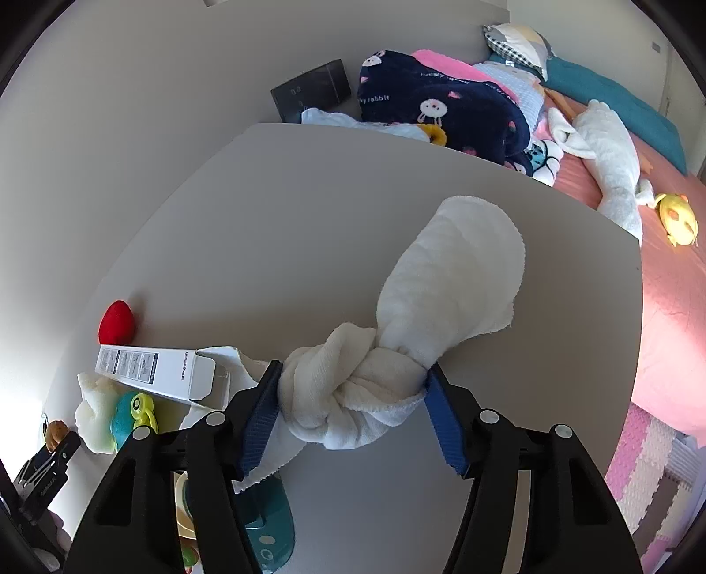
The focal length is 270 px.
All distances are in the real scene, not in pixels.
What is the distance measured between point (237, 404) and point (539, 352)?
147 mm

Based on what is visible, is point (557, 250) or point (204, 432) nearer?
point (204, 432)

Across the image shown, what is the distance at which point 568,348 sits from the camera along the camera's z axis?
0.381 feet

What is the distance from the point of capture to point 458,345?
132 mm

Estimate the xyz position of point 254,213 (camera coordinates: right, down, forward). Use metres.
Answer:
(-0.084, -0.071, 0.215)

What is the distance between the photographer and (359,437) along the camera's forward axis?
0.105 metres

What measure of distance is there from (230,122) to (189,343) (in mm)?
315

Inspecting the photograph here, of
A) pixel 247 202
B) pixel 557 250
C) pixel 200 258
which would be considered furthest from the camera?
pixel 247 202

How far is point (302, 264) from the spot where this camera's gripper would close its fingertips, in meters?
0.082

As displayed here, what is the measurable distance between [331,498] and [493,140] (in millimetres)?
428

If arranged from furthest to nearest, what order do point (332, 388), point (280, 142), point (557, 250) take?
point (280, 142) > point (557, 250) > point (332, 388)

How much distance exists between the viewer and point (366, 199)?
195 millimetres

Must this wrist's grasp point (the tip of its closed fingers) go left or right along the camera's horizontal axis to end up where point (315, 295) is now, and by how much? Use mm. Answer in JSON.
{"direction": "left", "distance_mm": 24}

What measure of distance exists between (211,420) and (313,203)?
0.575 feet

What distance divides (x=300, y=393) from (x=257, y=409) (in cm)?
2.0

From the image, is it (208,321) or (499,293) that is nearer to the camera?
(499,293)

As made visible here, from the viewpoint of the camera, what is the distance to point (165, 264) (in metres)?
0.212

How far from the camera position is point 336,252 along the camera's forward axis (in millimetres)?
176

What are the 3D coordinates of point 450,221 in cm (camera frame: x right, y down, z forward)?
(4.4, -3.4, 11.3)

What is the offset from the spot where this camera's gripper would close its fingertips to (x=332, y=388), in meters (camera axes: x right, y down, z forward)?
(-0.009, -0.002, -0.030)

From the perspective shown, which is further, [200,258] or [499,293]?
[200,258]

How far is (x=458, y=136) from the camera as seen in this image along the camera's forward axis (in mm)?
318

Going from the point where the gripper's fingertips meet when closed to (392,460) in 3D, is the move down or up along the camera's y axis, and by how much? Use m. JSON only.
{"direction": "down", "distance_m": 0.042}

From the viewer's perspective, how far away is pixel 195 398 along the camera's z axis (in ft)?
0.350

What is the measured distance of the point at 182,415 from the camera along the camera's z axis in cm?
13.9

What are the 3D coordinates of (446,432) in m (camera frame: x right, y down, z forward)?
(0.032, 0.046, 0.079)

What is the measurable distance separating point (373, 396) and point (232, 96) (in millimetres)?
404
